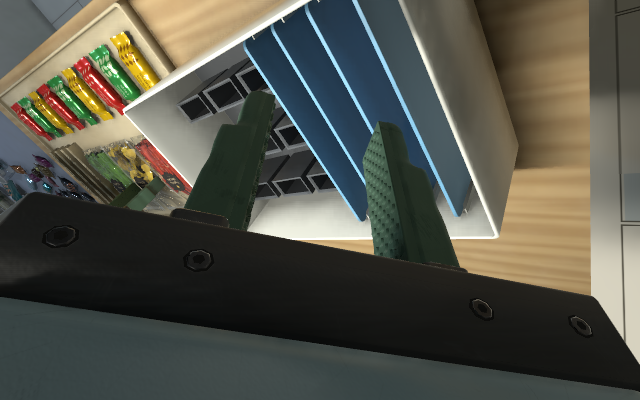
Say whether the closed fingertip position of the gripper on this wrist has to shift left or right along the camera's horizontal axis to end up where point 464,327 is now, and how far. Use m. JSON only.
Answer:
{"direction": "right", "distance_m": 0.024}

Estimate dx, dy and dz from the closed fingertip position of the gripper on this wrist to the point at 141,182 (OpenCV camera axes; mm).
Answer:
(-315, -2, 498)

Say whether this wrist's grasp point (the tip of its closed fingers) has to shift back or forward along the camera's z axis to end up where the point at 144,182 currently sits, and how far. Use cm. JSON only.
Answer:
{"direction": "forward", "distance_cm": 49.5}

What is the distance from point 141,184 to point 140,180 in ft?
0.040

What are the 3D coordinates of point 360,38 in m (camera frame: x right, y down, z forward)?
(0.027, -0.110, 0.250)

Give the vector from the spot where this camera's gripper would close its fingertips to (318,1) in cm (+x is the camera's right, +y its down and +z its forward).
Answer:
(-0.2, -8.6, 6.4)

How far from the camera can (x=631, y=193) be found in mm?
132

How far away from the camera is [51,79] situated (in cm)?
56.4

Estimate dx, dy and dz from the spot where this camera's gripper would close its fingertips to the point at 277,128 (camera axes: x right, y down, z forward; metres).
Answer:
(-0.040, -0.037, 0.190)

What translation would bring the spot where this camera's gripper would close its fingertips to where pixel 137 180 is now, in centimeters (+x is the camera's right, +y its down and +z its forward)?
(-32.4, -0.6, 50.2)

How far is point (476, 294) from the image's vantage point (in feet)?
0.227

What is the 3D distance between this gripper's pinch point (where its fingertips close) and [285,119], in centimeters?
20.5

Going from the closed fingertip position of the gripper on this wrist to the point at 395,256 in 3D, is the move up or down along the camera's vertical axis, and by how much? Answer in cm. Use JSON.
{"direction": "down", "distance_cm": 4.4}

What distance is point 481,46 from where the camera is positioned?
0.251m

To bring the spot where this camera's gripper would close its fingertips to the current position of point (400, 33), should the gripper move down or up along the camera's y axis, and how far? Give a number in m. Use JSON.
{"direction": "up", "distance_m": 0.075}

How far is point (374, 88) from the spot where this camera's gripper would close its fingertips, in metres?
0.125

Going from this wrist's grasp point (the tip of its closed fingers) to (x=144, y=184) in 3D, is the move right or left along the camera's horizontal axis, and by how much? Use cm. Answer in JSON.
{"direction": "left", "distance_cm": 31.1}

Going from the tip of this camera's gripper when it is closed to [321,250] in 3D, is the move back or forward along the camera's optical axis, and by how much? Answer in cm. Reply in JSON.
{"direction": "back", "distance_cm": 8.2}

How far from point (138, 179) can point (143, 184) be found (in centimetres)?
1.2

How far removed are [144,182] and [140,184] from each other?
0.055ft
